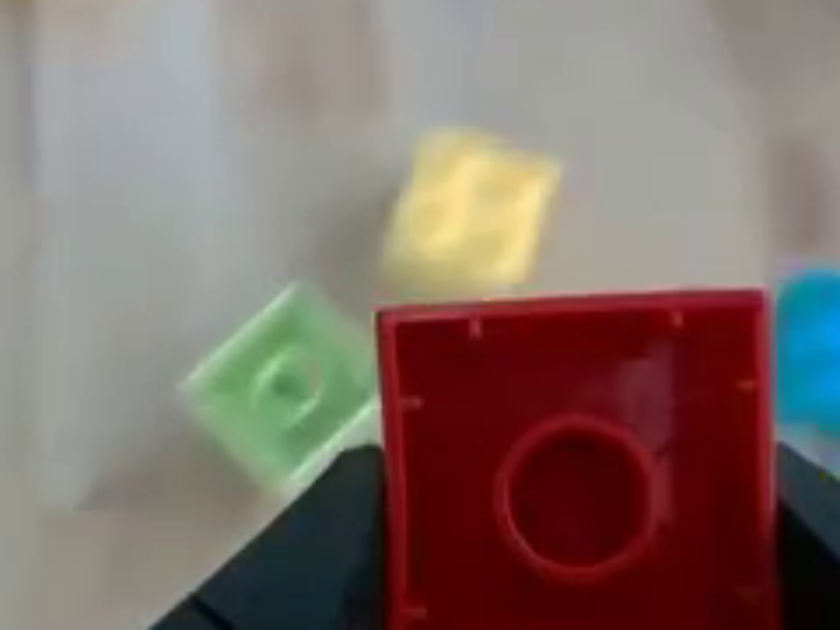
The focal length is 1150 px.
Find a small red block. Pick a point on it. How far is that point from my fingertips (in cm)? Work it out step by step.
Where the fingertips would meet: at (589, 509), depth ~ 10.9 cm
Small red block: at (575, 502), depth ~ 9.0 cm
Forward = object depth - fingertip depth = 9.0 - 10.9 = -1.9 cm
Right of the fingertips ~ -0.3 cm
Down from the fingertips ~ -0.4 cm
Straight-line distance = sqrt(forward**2 + right**2 + down**2) = sqrt((-1.9)**2 + (-0.3)**2 + (-0.4)**2) = 2.0 cm
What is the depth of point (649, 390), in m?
0.090
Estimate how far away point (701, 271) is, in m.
0.283
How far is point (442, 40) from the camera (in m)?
0.302
